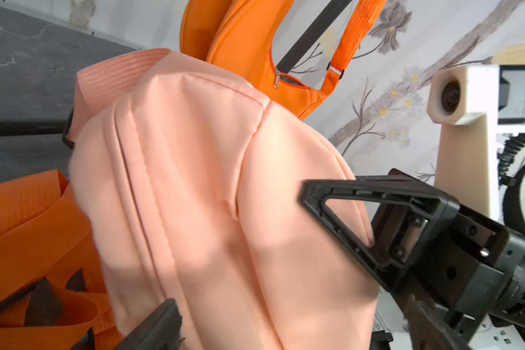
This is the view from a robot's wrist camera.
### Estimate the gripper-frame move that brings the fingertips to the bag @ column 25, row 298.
left: 223 mm, down: 91 mm and forward: 75 mm

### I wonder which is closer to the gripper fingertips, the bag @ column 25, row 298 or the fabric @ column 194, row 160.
the fabric

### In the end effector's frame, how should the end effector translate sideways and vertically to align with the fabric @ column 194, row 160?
left: 54 mm and up: 33 mm

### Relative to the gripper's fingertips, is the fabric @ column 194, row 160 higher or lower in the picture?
higher

